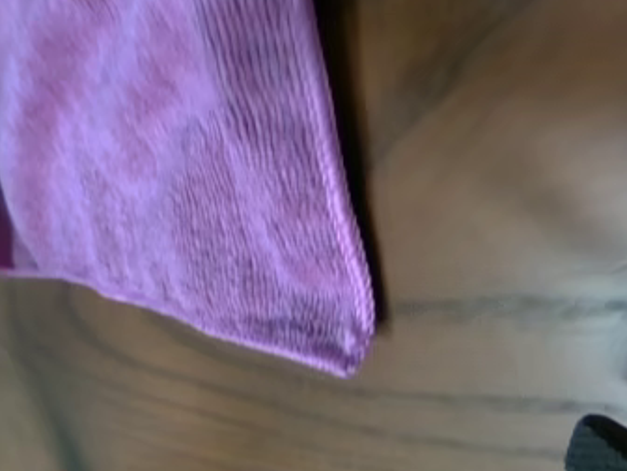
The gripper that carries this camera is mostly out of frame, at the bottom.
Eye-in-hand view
Q: Forward distance along the gripper's axis, fingertips to the cloth at pixel 112,28?
A: Looks like 4.3 in.
Q: Do the fingers need to come up or go down in the wrist cam's view to aim at the cloth at pixel 112,28?
A: Move up in the image.
Q: which way to nudge the arm for the cloth at pixel 112,28, left or right
A: left
